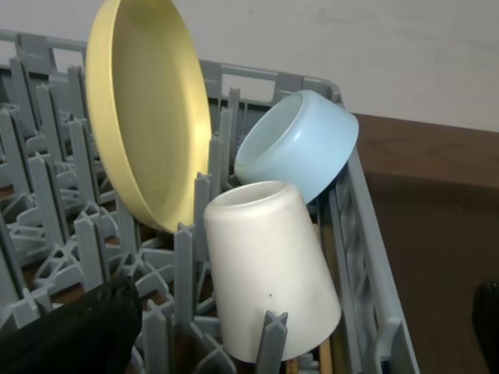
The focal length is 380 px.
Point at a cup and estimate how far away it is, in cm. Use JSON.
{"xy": [268, 265], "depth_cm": 19.7}
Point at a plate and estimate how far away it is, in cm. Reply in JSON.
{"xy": [149, 113], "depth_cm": 30.4}
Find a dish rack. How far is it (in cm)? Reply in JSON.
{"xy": [35, 233], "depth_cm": 28.2}
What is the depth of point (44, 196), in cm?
25.9
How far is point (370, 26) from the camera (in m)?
0.560
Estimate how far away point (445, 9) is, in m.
0.554
